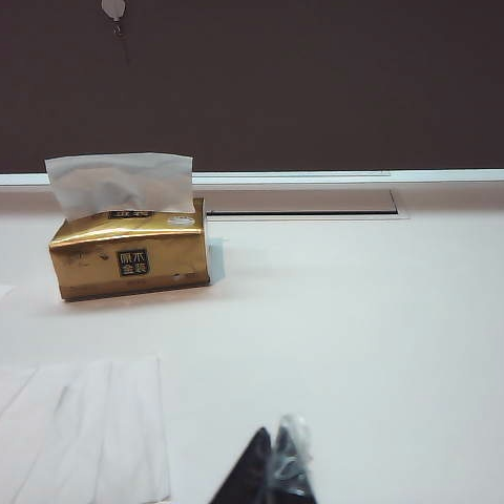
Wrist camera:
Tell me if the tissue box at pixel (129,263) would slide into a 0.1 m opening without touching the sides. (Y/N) Y
